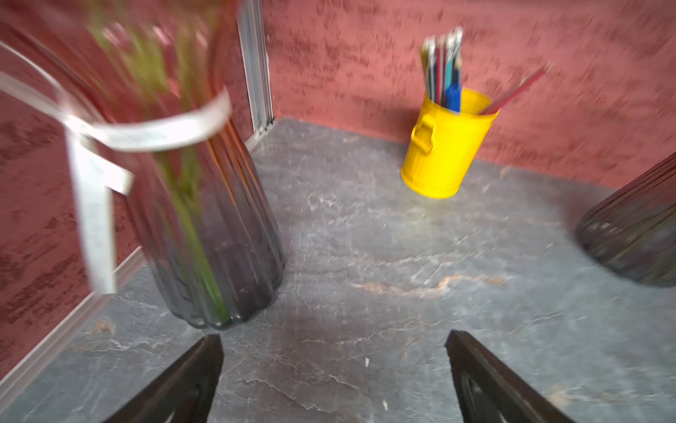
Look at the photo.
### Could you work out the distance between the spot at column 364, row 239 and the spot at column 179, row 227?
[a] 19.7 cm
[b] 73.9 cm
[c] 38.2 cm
a

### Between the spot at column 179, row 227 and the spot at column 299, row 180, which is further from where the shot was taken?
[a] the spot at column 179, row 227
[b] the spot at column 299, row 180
b

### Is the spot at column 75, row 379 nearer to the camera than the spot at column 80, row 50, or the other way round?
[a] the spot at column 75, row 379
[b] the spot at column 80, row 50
b

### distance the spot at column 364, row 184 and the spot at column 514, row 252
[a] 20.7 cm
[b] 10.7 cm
a

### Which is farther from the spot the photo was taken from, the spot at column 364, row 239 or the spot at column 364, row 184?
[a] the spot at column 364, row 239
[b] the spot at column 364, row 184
b

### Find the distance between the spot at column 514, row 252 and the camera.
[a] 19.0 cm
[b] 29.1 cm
b

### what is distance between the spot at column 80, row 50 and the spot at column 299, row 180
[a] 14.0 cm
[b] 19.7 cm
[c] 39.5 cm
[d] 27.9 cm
d

